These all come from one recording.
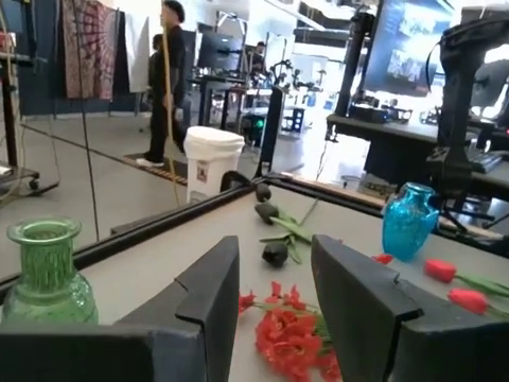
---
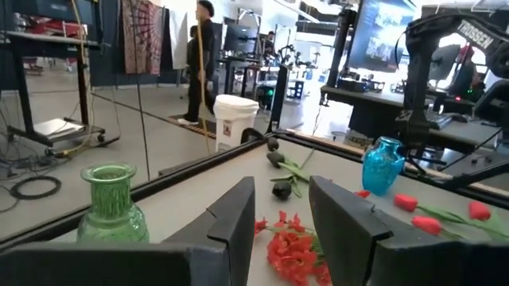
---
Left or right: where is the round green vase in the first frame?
left
